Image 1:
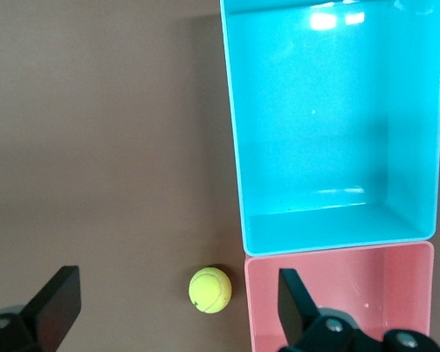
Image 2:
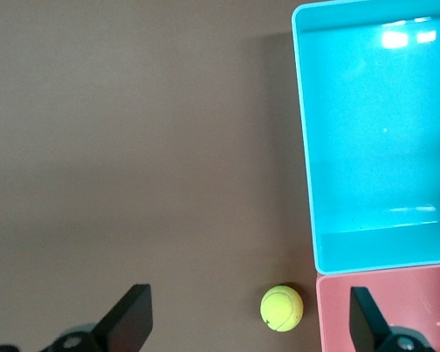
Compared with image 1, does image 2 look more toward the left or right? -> left
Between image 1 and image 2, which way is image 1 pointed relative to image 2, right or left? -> right
